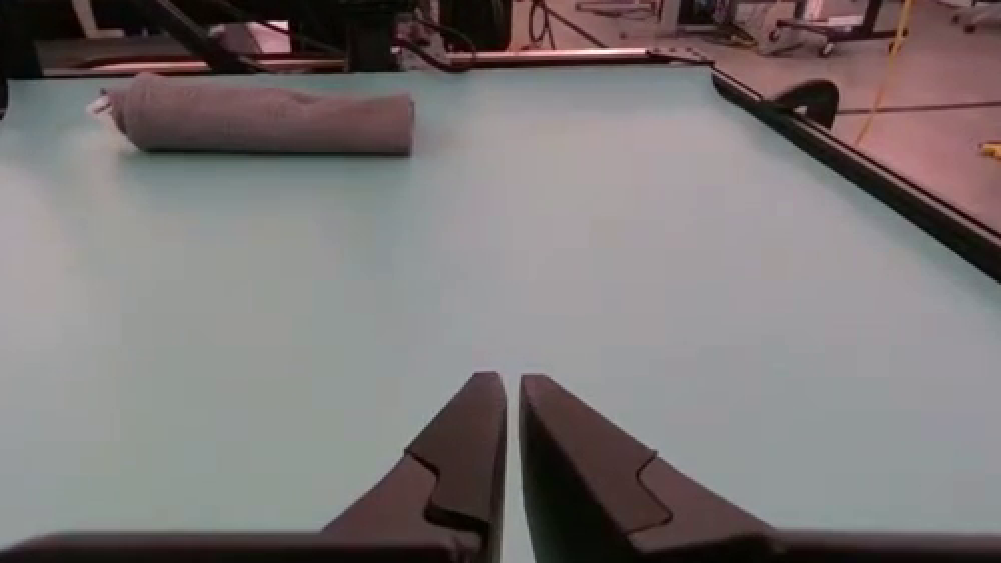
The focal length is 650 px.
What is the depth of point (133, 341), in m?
0.34
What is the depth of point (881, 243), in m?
0.43
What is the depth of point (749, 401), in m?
0.30
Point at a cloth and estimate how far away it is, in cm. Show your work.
Location: (175, 115)
Edges: (112, 112), (412, 118)
Apparent span = sqrt((412 - 112)**2 + (118 - 112)**2) = 300 px
Actual span ~ 26.2 cm
Depth = focal length * actual span / apparent span = 650 * 26.2 / 300 = 56.8 cm
